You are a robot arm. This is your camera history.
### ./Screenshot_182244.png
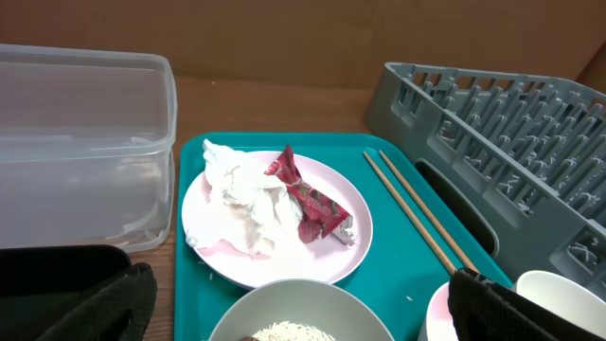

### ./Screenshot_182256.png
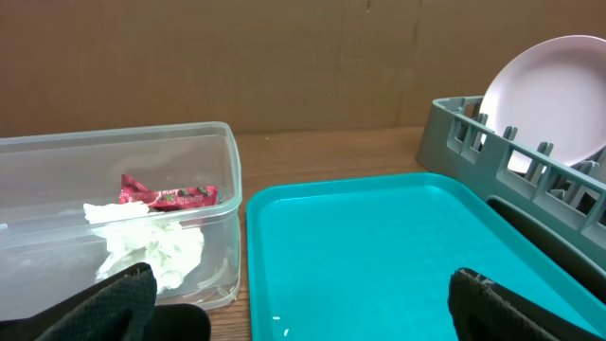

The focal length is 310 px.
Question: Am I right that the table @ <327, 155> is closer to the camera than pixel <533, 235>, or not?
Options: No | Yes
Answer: No

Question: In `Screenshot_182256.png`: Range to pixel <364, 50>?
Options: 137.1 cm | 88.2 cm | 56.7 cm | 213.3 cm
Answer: 56.7 cm

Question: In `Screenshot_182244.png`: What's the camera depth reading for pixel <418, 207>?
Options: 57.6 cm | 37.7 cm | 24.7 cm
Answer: 37.7 cm

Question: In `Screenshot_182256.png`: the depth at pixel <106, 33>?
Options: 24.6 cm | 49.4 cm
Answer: 49.4 cm

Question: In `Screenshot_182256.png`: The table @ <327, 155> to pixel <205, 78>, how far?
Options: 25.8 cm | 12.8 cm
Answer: 25.8 cm

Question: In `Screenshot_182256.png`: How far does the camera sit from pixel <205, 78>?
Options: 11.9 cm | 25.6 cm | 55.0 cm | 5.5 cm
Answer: 55.0 cm

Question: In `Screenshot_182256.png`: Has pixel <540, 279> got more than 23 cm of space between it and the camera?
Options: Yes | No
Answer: Yes

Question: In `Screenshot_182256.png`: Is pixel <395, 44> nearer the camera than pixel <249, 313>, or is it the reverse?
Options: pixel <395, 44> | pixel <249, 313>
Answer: pixel <249, 313>

